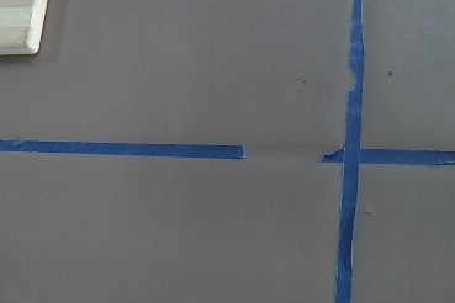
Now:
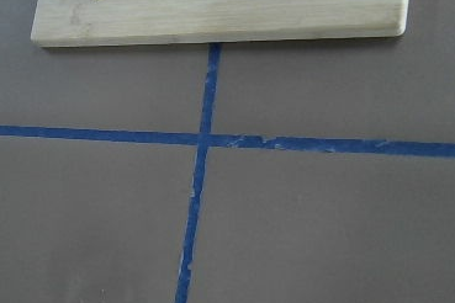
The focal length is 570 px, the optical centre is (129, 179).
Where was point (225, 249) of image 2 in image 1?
out of view
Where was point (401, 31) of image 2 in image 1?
[34, 49]
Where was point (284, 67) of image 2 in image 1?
out of view
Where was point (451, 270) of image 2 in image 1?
[54, 245]
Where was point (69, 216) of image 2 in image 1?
out of view
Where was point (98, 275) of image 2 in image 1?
out of view
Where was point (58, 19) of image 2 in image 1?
out of view
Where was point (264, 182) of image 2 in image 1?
out of view
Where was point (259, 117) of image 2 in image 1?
out of view
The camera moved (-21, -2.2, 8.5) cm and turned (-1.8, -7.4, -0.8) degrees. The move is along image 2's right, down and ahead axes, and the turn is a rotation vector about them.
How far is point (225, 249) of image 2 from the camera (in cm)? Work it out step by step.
In image 1: out of view, so can't triangulate
Depth by eye ≈ 44.0 cm
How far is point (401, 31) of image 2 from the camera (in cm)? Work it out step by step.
In image 1: (34, 49)
Lens distortion: small
Corrected for the turn = (34, 49) rotated by (1.8, 7.4, 0.8) degrees = (110, 31)
Parallax in x = 110 - 401 = -291 px
Pixels from centre = 110 - 129 = -19 px
Depth = (focal length * move right - pixels from centre * move ahead) / parallax = (570 * (-21) - (-19) * 8.5) / (-291) = (-11970 - (-161.5)) / (-291) = -11808.5 / (-291) = 40.6 cm
